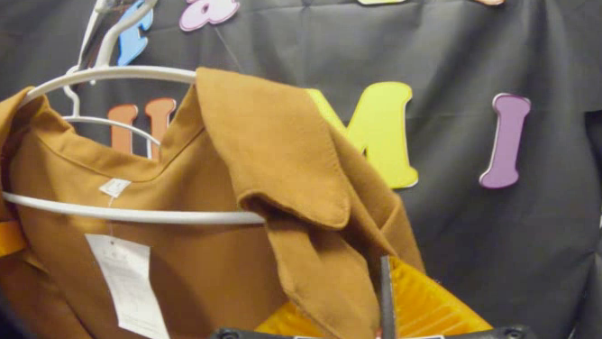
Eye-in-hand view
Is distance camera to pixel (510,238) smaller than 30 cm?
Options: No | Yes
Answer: No
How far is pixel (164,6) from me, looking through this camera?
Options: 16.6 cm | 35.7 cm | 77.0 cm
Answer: 77.0 cm
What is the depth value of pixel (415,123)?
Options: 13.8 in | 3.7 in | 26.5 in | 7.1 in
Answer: 26.5 in
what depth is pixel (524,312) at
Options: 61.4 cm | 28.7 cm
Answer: 61.4 cm
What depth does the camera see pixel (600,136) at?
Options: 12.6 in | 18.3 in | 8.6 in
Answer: 18.3 in
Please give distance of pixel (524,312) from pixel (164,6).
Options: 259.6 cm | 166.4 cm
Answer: 166.4 cm
